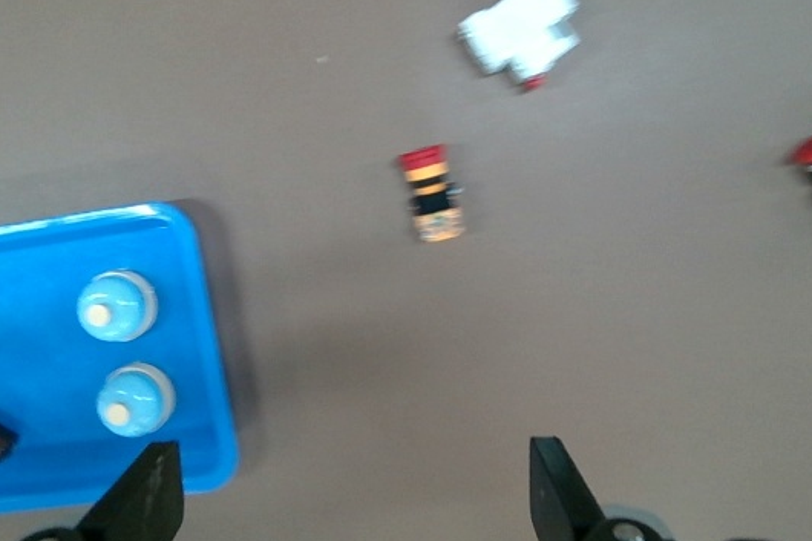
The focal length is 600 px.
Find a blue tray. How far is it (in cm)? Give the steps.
Position in the image: (0, 285)
Edges: (43, 221), (73, 503)
Apparent size = √((73 − 43)² + (503 − 221)²) = 284 px
True size ≈ 26.3 cm
Distance = focal length × true size / apparent size = 600 × 26.3 / 284 = 55.6 cm
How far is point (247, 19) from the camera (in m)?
0.507
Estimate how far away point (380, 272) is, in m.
0.523
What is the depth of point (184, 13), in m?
0.511
